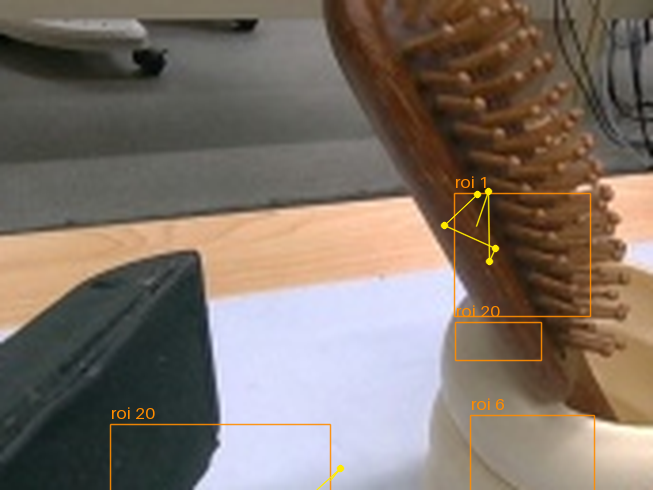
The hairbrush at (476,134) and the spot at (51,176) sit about 152 cm from each other.
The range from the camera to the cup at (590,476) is 22 cm.
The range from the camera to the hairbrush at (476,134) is 17 cm.
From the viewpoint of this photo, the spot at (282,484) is 32 cm away.
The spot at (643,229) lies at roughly 49 cm from the camera.
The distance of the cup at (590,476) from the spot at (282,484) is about 14 cm.
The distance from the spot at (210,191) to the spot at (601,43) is 83 cm.
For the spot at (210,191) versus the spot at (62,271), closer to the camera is the spot at (62,271).
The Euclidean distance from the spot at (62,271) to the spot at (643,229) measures 32 cm.
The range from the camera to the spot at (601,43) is 162 cm.
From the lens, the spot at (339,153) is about 172 cm away.
